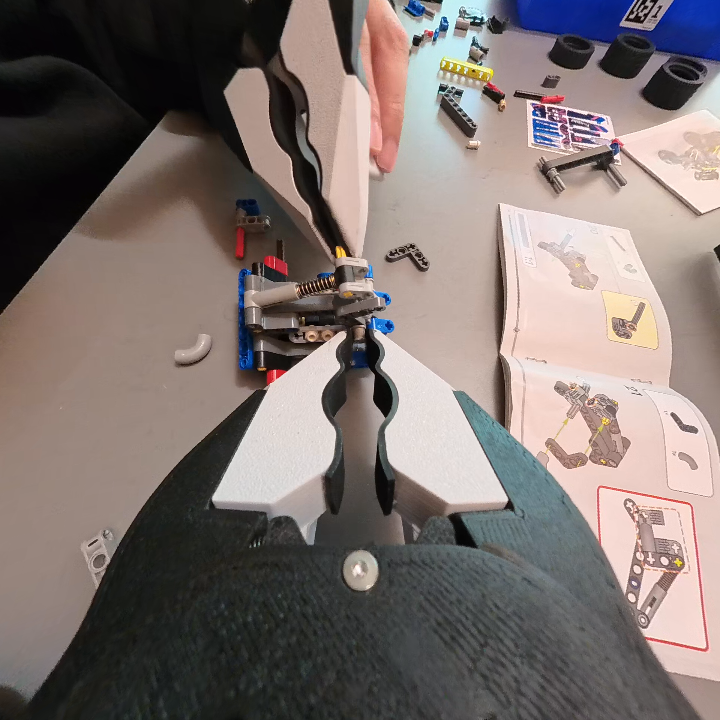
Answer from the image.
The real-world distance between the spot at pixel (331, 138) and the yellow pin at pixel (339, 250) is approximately 0.041 m.
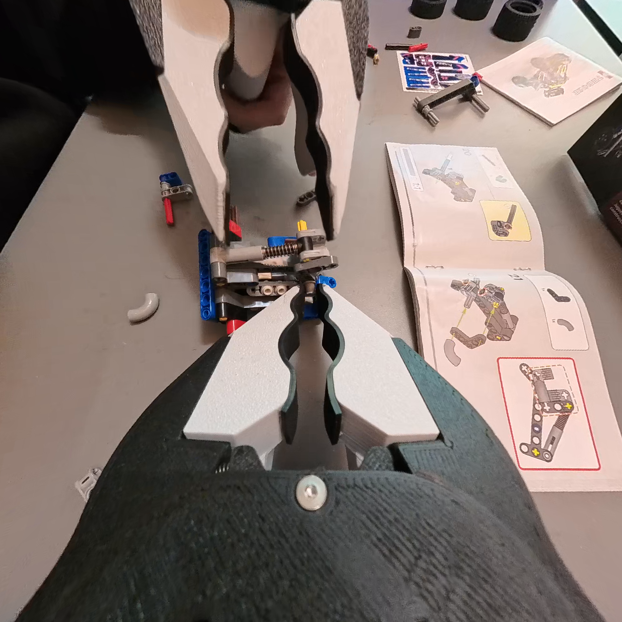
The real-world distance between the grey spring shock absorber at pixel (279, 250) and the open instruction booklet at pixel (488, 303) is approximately 0.135 m.
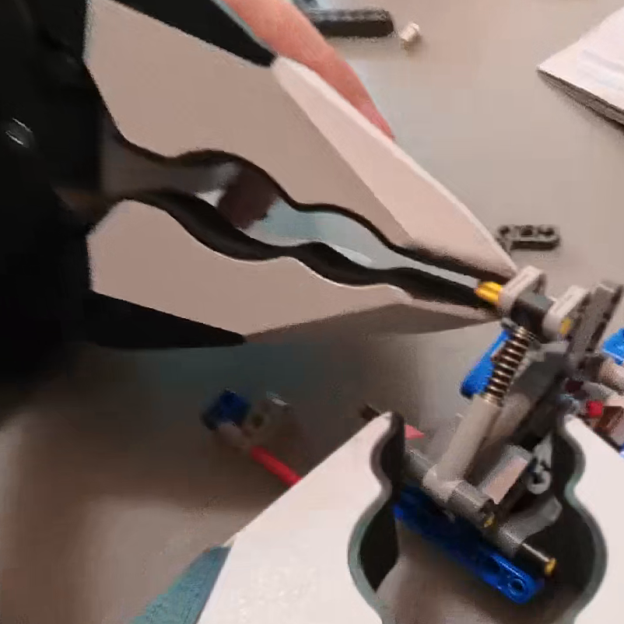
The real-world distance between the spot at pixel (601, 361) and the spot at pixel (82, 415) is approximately 0.201 m.
